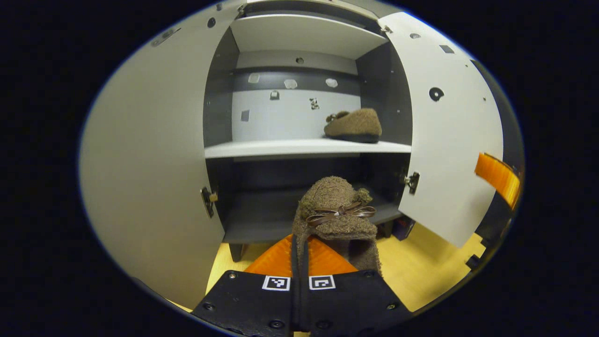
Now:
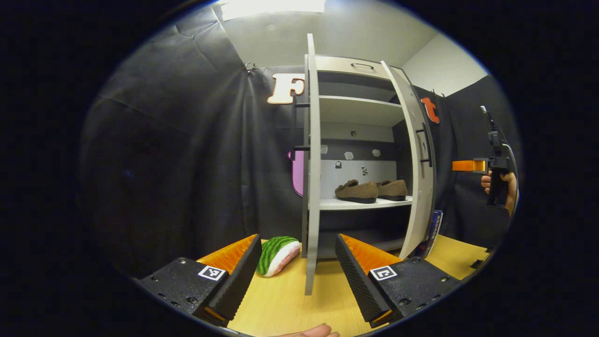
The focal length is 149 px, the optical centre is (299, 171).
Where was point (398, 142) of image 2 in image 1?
[362, 75]
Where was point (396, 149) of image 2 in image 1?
[360, 82]
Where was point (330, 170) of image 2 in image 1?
[262, 102]
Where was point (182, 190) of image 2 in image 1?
out of view
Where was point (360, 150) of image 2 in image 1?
[307, 79]
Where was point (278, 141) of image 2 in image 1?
hidden
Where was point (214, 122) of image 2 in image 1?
out of view
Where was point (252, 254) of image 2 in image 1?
on the gripper
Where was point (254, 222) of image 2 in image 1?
hidden
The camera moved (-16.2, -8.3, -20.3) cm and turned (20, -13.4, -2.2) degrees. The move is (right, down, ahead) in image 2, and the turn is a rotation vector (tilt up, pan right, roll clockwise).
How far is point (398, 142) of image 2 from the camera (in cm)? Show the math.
Match in image 1: (362, 75)
Lens distortion: too large to triangulate
Depth ~ 67.6 cm
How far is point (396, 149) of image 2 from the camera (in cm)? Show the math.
Match in image 1: (360, 82)
Lens distortion: too large to triangulate
Depth ~ 70.0 cm
